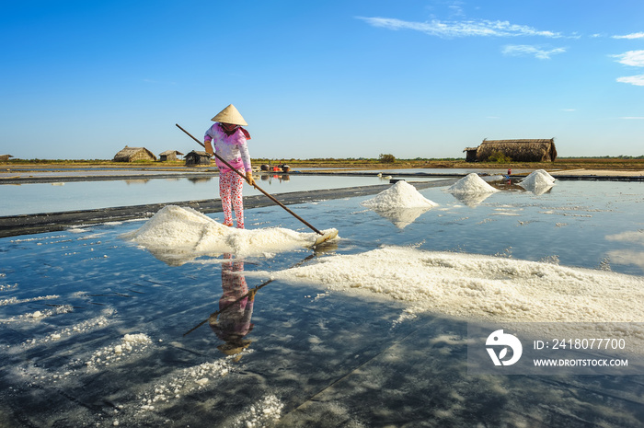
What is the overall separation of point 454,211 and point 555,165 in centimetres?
3109

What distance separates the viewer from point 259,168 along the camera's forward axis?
93.1 ft

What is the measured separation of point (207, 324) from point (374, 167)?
33937 mm

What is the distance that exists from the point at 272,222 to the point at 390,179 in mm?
11413

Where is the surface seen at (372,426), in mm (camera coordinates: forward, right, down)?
(1505, 181, 767)

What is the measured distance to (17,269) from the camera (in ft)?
12.4

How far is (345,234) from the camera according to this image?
18.2 ft

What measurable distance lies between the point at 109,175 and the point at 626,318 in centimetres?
2434

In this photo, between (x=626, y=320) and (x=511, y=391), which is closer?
(x=511, y=391)

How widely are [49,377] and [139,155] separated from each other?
164 feet

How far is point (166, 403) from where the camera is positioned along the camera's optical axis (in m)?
1.66

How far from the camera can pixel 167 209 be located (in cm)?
534

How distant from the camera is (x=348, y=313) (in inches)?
103

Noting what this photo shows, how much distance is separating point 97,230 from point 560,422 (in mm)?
6004

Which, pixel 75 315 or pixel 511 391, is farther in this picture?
pixel 75 315

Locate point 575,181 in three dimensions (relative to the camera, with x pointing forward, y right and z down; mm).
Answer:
(17297, 10518, -1336)

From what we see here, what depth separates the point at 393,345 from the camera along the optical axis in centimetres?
214

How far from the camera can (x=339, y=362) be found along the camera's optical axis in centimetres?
197

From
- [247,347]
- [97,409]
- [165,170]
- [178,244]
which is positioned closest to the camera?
[97,409]

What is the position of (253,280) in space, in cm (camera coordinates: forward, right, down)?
(340, -56, 54)

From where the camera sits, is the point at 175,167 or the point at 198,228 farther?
the point at 175,167

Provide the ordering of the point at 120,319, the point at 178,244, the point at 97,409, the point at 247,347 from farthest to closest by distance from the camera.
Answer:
1. the point at 178,244
2. the point at 120,319
3. the point at 247,347
4. the point at 97,409

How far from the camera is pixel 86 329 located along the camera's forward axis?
2.40 metres
